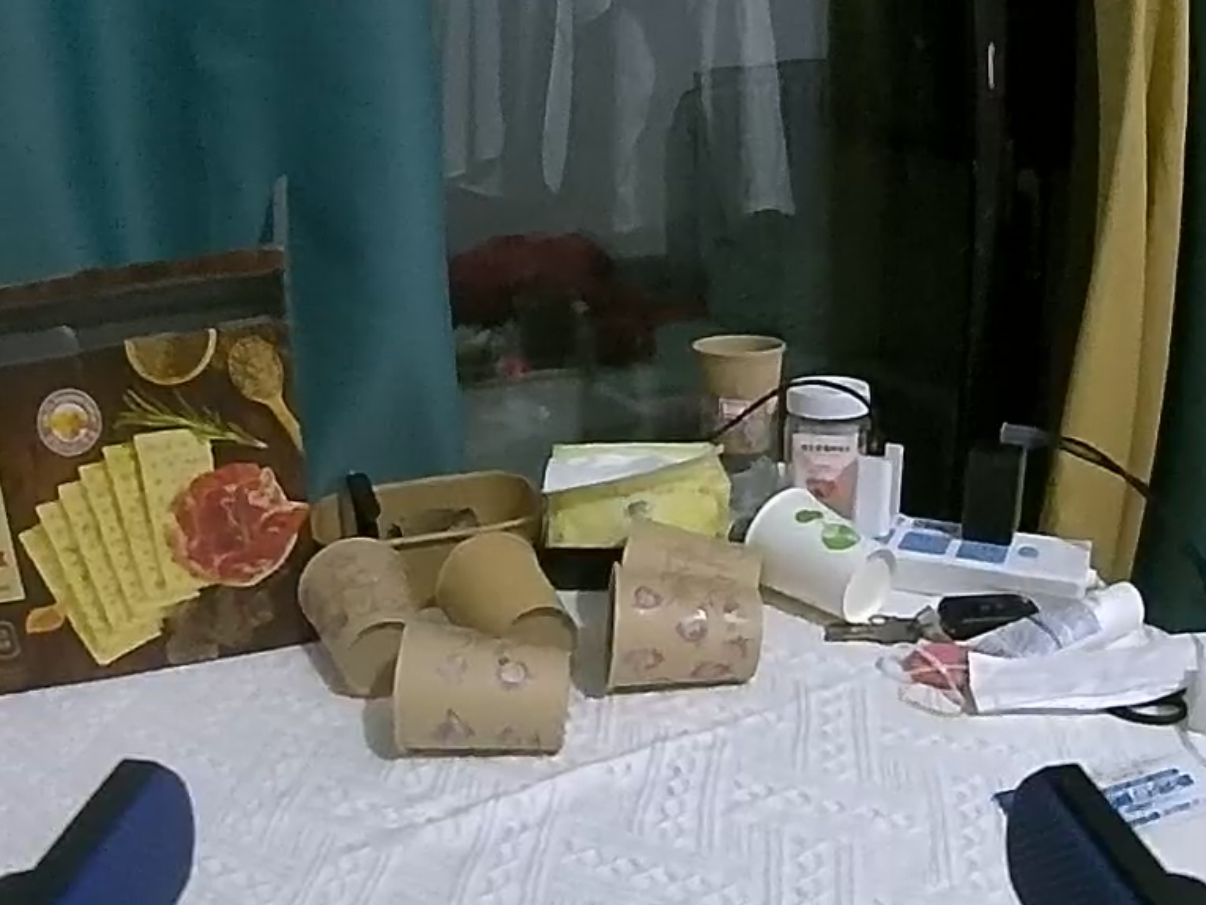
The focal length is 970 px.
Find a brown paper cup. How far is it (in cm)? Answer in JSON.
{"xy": [470, 691], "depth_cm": 46.9}
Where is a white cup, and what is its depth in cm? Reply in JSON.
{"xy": [820, 562], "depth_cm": 59.6}
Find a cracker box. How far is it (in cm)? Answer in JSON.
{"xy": [59, 476], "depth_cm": 52.5}
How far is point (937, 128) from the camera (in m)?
1.14
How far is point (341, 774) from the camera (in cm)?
48.0
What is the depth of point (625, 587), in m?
0.53
